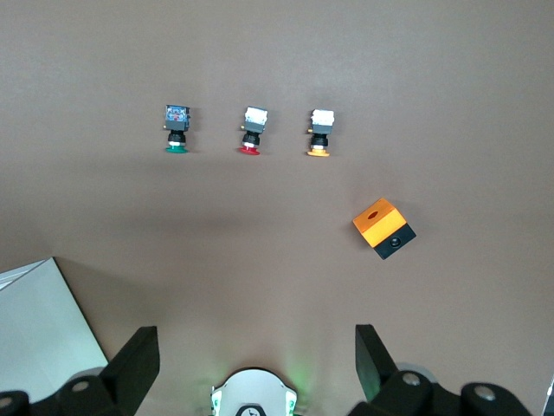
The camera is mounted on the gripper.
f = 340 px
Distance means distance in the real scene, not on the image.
Query: Estimate the distance that separates pixel (406,204) and pixel (330,218).
Result: 146 millimeters
Query: Depth to pixel (406,204), please.
Result: 631 millimeters
Query: Report the depth value at pixel (361,158).
Result: 605 millimeters
Query: In terms of distance to the camera, which is greater: pixel (258,52) or pixel (330,218)?
Result: pixel (330,218)
Query: I want to know how far pixel (62,324) is from the camera.
Result: 619 millimeters
